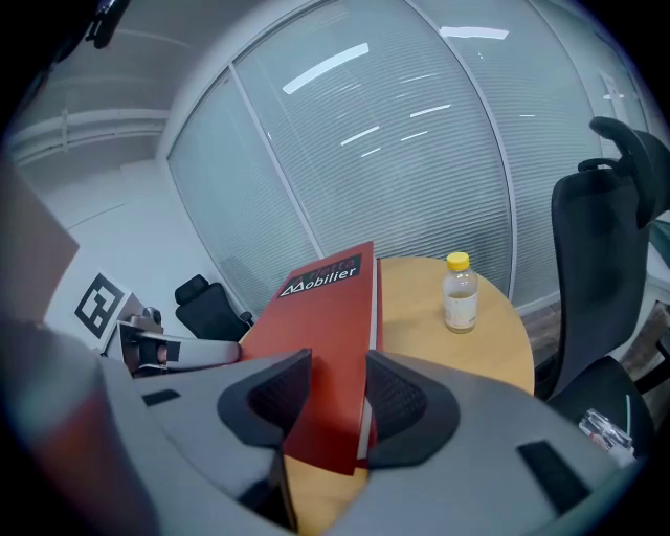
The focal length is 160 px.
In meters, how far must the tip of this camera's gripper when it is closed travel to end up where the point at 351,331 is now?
0.022

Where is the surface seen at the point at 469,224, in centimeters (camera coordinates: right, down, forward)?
(66.4, -22.3, 63.6)

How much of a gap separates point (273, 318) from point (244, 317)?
1.256m

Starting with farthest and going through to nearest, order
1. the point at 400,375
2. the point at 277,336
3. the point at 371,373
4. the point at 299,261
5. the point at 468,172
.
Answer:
the point at 299,261 > the point at 468,172 > the point at 277,336 > the point at 371,373 > the point at 400,375

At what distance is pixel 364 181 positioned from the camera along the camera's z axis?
2.296 feet

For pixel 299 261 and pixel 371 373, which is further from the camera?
pixel 299 261

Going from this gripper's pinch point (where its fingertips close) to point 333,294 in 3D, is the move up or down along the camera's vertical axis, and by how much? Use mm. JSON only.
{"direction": "up", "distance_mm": 28}

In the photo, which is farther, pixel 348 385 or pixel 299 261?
pixel 299 261

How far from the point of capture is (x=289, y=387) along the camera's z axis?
0.255 feet

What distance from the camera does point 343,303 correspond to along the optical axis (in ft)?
0.453

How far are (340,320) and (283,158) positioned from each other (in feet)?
3.041

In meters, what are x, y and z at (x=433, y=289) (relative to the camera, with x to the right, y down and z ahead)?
(0.297, 0.063, 0.436)

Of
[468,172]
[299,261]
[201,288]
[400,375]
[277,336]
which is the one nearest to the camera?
[400,375]

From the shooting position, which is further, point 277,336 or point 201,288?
point 201,288

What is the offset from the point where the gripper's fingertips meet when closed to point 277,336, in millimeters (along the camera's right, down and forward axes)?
(-50, 12, 33)

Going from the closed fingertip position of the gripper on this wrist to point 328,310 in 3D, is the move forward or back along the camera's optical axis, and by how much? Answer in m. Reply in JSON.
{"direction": "forward", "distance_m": 0.032}

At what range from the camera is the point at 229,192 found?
2.902ft

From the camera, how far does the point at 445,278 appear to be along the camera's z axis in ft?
0.884

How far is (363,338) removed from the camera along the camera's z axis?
0.110m

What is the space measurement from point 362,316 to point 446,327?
30.9 cm

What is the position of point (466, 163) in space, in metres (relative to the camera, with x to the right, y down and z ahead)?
(0.593, -0.481, 0.518)

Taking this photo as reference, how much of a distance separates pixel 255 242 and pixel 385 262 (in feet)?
2.818

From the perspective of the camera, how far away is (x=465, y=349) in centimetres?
24.0

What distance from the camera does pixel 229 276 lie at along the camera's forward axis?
4.132ft

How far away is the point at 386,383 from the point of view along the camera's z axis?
2.92 inches

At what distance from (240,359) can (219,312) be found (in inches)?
57.47

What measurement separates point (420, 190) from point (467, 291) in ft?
1.984
